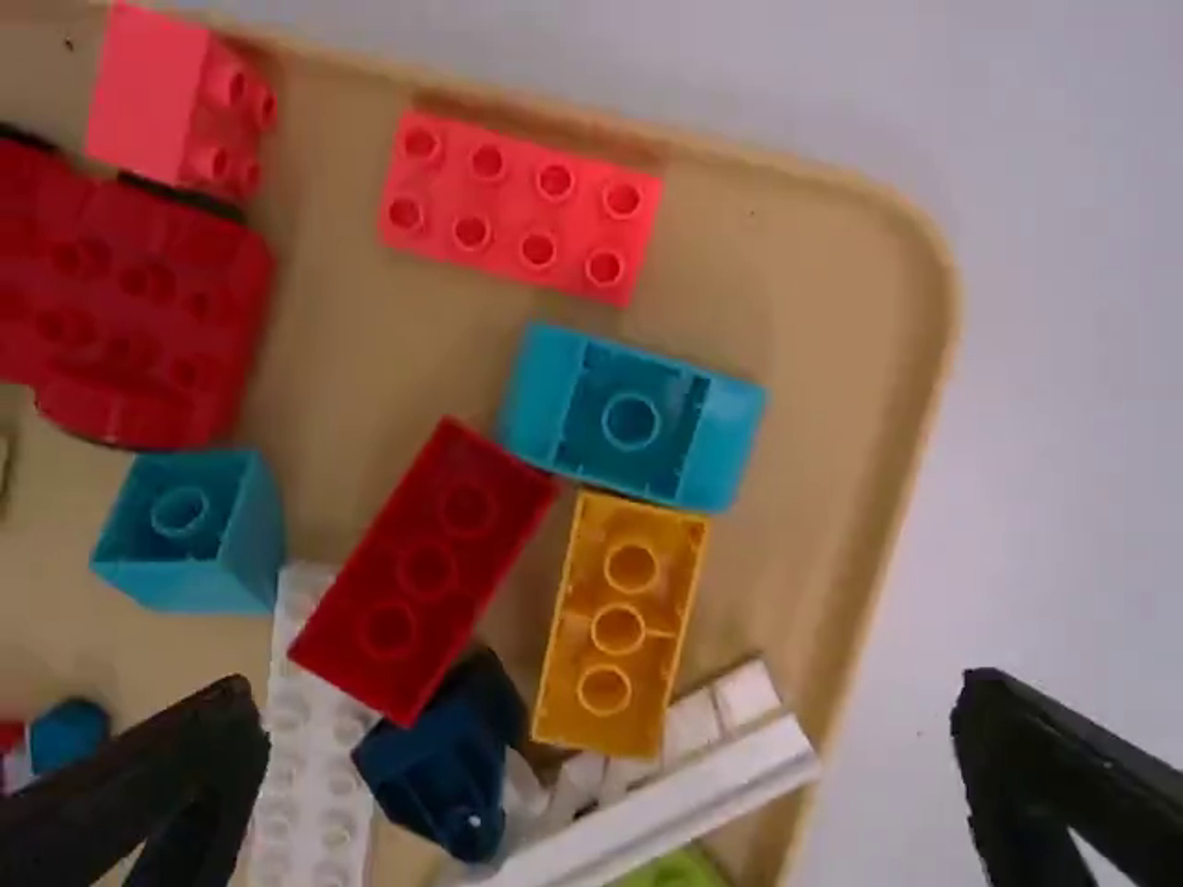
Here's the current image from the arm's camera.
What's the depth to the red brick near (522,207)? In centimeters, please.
17 centimeters
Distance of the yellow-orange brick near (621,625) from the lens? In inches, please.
7 inches
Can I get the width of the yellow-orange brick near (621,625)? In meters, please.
0.03 meters
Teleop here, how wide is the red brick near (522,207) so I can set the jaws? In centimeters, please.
3 centimeters
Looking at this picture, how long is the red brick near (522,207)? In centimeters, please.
6 centimeters
